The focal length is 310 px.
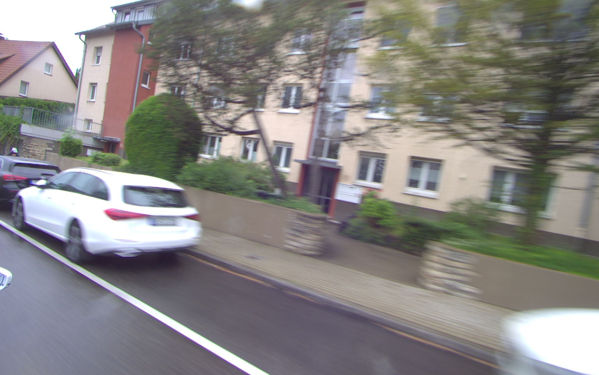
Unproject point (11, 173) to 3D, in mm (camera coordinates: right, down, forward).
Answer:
(-7713, -582, 8214)

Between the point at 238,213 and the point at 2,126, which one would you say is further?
the point at 2,126

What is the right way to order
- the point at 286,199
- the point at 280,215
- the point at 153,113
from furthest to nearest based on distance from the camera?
the point at 153,113 > the point at 286,199 > the point at 280,215

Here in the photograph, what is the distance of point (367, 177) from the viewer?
13.2 meters

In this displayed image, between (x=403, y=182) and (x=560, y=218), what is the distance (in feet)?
16.4

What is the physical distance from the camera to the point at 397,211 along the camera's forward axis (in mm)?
11453

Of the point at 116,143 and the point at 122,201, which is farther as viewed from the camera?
the point at 116,143

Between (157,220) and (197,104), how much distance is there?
4.47 meters

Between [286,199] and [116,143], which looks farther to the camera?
[116,143]

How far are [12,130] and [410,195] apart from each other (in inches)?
873

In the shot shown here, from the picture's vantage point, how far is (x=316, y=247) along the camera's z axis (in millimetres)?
6870

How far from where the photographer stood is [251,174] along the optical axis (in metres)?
12.1

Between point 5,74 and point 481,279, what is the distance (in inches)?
1554

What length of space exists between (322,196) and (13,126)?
18.3 m

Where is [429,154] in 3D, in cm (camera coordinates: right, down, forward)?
(489, -152, 1176)

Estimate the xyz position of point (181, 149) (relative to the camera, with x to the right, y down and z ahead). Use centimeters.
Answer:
(-378, -141, 978)

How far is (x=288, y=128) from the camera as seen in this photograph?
15.0 meters

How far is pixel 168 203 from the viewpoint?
16.6 ft

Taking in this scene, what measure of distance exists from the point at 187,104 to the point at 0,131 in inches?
748

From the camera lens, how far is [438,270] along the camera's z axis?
17.4 feet

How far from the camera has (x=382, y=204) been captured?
33.2ft

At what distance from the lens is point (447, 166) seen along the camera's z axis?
11.4 meters

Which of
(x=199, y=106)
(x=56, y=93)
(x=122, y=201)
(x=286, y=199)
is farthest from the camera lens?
(x=56, y=93)
